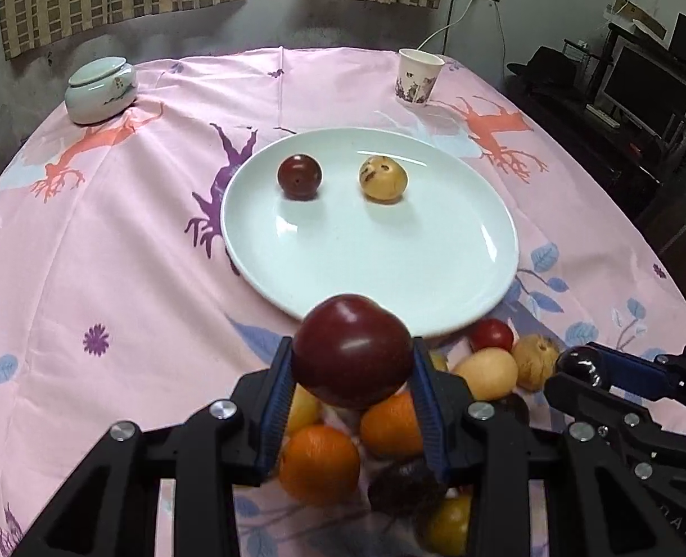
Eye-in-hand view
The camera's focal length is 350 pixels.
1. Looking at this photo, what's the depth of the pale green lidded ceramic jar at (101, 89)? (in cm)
It's 37.5 cm away.
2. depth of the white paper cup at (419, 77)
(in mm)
It's roughly 439 mm from the lens.
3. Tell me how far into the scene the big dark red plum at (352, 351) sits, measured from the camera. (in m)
Looks like 0.102 m.
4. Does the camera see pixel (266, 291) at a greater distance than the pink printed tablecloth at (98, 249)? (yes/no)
no
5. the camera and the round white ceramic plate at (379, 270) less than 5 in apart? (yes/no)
no
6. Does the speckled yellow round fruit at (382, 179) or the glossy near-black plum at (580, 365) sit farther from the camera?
The farther one is the speckled yellow round fruit.
